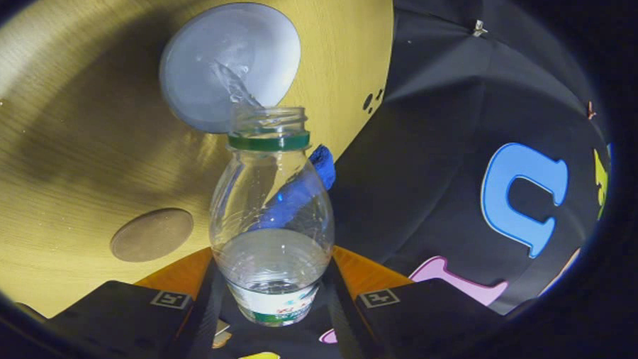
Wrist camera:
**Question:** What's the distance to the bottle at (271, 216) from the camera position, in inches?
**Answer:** 3.5 inches.

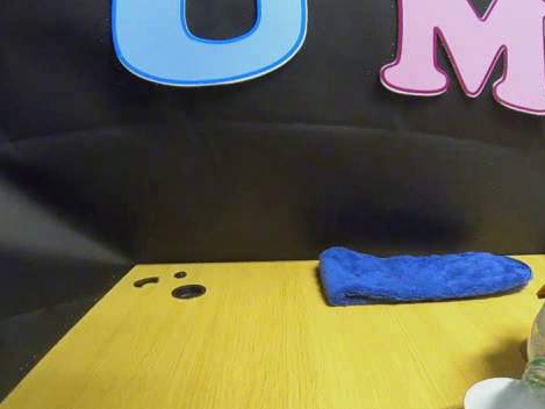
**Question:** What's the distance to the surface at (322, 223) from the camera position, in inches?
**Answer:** 25.0 inches.

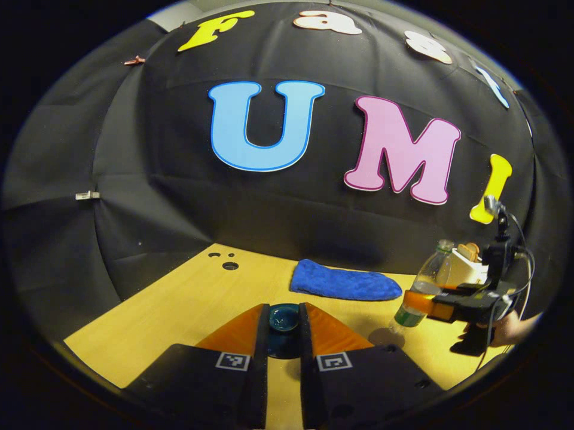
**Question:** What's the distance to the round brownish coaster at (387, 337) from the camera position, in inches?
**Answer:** 12.4 inches.

